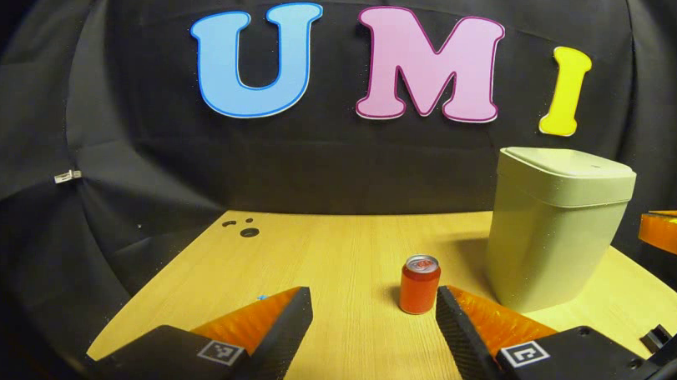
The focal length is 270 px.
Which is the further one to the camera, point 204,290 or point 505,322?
point 204,290

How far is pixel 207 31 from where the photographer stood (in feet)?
1.666

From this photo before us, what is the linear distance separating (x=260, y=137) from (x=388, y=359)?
605 millimetres

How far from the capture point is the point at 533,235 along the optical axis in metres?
0.280

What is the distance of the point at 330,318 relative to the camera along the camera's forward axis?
395 millimetres

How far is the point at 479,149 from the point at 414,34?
0.358 metres

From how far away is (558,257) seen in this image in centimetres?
25.8

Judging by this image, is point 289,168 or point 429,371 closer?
point 429,371

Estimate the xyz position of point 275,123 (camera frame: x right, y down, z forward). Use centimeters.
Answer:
(-15.7, -18.2, 62.6)

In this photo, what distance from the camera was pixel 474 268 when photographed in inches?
18.80

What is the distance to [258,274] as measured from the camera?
1.700 ft

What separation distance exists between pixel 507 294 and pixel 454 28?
62.8 cm

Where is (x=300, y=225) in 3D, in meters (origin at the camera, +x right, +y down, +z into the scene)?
(-0.108, 0.112, 0.734)

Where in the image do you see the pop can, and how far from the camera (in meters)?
[418, 284], 0.364 meters

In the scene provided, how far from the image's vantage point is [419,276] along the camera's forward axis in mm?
361

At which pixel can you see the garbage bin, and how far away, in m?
(557, 227), 0.243 m

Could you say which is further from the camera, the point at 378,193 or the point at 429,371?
the point at 378,193

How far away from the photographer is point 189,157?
0.683 metres

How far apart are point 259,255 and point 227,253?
0.084 meters
